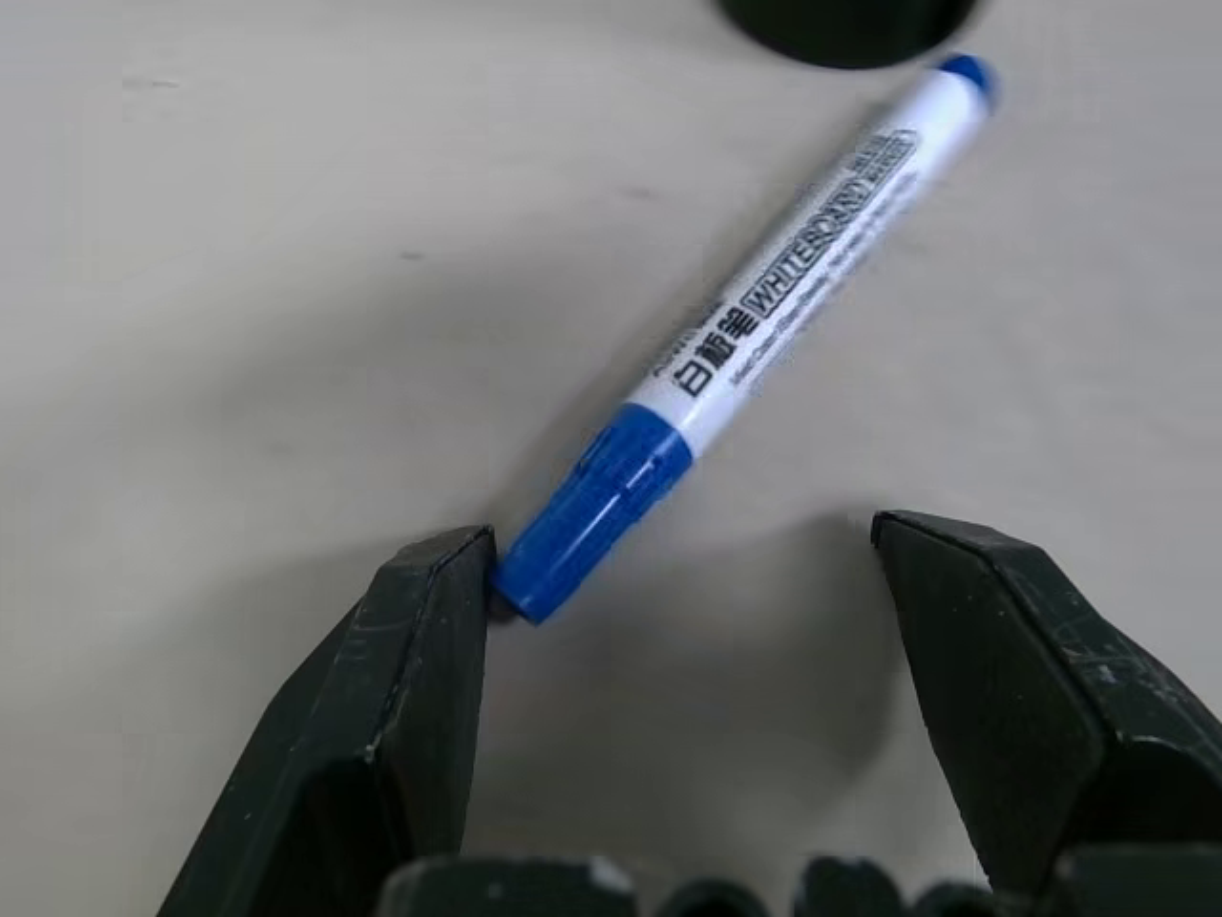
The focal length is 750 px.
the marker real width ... 1.3 cm
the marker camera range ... 11.1 cm
